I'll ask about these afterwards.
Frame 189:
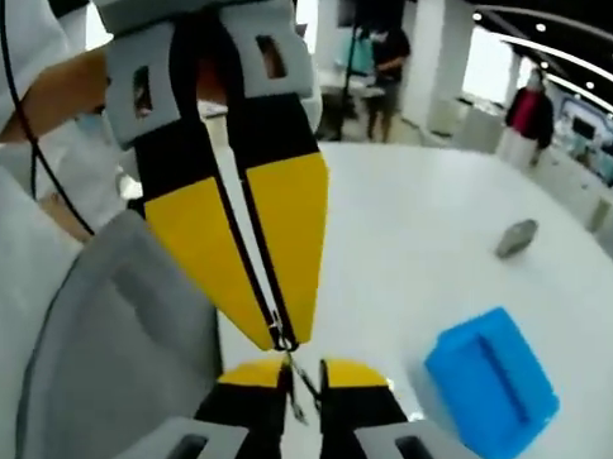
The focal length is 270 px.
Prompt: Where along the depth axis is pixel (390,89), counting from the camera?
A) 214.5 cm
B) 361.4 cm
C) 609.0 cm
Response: A

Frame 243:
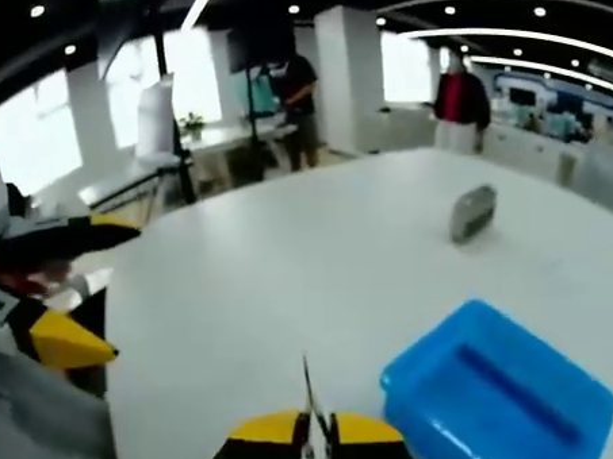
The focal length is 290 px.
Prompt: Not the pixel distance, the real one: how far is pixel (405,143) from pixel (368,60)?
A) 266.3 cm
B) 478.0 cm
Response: A

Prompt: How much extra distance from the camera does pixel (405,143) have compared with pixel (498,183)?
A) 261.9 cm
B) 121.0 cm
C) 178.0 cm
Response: B

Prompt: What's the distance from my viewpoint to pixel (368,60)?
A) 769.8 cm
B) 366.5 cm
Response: B

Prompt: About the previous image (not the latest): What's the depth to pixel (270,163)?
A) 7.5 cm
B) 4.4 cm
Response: A

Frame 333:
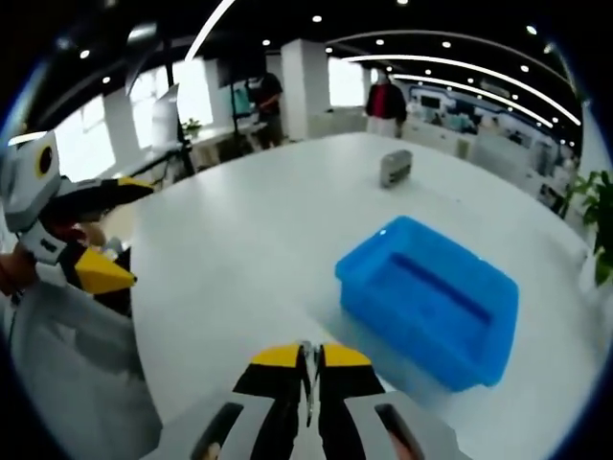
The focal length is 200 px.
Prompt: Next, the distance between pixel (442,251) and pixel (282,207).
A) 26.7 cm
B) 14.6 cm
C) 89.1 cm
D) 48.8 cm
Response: A

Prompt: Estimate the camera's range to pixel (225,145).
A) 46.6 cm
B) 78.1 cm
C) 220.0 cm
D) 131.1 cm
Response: C

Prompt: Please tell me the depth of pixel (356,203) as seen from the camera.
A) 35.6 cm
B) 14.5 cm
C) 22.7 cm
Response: A

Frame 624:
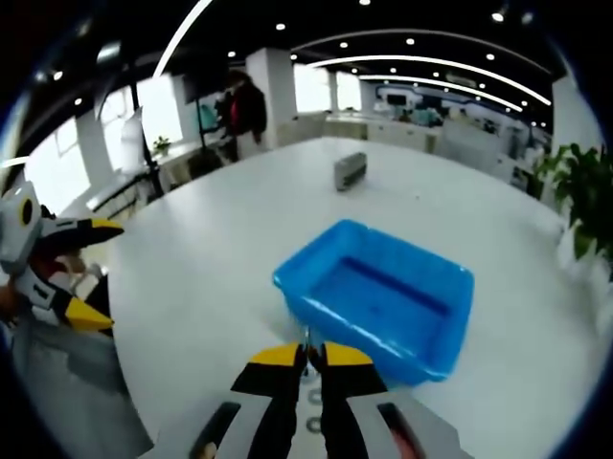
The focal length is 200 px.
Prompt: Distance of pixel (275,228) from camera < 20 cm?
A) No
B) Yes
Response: A

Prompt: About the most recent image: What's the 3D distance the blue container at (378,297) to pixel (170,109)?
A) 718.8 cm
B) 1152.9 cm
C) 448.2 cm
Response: C

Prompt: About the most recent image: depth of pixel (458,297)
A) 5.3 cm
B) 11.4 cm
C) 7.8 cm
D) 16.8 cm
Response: D

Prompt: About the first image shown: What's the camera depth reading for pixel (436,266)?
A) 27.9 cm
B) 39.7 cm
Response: B

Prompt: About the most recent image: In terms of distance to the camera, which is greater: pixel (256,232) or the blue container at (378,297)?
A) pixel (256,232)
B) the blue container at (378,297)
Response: A

